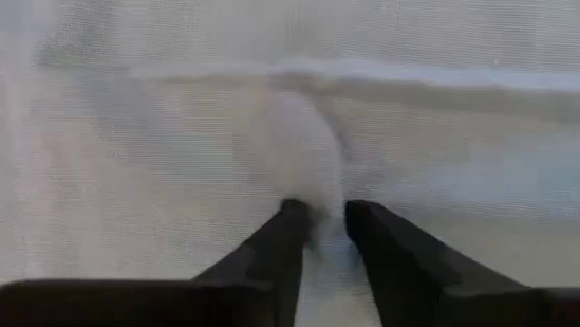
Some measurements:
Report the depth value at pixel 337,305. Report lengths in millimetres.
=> 108 mm
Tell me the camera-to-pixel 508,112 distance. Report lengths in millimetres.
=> 84 mm
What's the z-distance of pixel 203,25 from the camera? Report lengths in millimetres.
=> 94 mm
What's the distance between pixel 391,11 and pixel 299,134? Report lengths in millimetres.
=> 40 mm
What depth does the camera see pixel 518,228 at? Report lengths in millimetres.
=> 90 mm
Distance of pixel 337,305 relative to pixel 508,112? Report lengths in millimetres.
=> 75 mm
